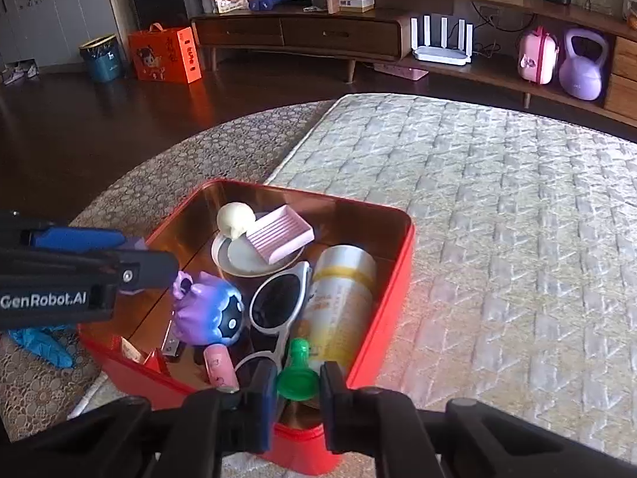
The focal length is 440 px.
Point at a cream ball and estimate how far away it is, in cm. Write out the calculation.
Position in the image: (236, 220)
Opposite edges: (218, 228), (252, 210)
Span in the image = sqrt((252 - 218)^2 + (228 - 210)^2) = 38 px
Actual span: about 3.0 cm
Depth = focal length * actual span / span in the image = 440 * 3.0 / 38 = 34.7 cm
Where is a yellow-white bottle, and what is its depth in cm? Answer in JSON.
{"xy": [344, 298], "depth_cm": 26.6}
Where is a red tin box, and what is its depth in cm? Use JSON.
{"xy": [390, 281], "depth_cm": 25.7}
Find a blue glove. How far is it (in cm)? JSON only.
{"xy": [42, 339], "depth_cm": 32.5}
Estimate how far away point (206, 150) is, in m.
0.547
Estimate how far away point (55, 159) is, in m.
1.794
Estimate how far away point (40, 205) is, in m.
1.519
